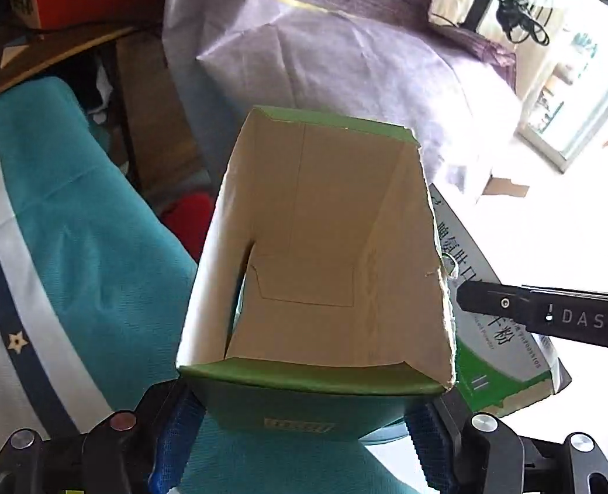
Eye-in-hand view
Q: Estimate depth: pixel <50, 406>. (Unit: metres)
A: around 0.162 metres
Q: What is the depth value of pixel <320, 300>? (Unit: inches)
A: around 5.6 inches
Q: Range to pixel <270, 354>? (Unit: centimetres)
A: around 12.6 centimetres
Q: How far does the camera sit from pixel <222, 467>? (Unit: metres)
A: around 0.169 metres
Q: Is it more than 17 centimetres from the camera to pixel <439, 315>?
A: no
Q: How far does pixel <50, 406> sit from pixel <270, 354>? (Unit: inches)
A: around 6.2 inches
